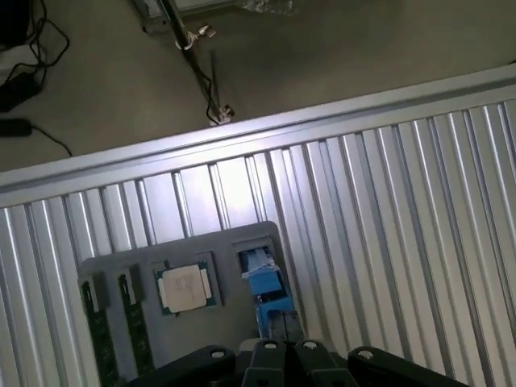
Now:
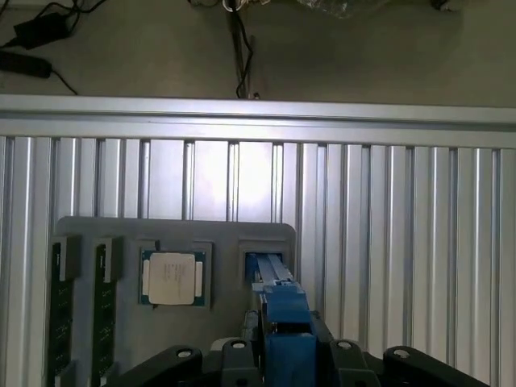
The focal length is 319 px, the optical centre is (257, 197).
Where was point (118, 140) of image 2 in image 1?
[116, 185]
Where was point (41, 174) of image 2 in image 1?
[58, 228]
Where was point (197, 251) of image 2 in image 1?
[200, 261]
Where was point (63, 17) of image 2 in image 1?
[31, 74]
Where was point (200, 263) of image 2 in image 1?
[204, 270]
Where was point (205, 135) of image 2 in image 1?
[186, 164]
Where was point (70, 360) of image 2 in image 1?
[119, 375]
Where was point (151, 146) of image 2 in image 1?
[145, 183]
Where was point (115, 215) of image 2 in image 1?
[129, 248]
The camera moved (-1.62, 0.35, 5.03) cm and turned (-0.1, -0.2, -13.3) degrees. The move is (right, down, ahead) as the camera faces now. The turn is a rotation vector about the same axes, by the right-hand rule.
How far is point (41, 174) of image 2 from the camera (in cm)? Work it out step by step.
Same point in image 1: (58, 228)
Lens distortion: small
Without the rotation = (58, 228) rotated by (0.1, 0.2, 13.3) degrees = (58, 181)
Disparity in x = 58 - 41 = 17 px
Pixels from centre = 58 - 257 = -199 px
Depth = (focal length * move right - pixels from centre * move ahead) / disparity = (319 * (-1.62) - (-199) * 5.03) / 17 = (-516.78 - (-1000.97)) / 17 = 484.19 / 17 = 28.5 cm
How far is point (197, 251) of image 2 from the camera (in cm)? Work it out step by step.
Same point in image 1: (200, 261)
Lens distortion: small
Without the rotation = (200, 261) rotated by (0.1, 0.2, 13.3) degrees = (188, 246)
Disparity in x = 188 - 197 = -9 px, too small to triangulate
Depth by eye ≈ 26.3 cm
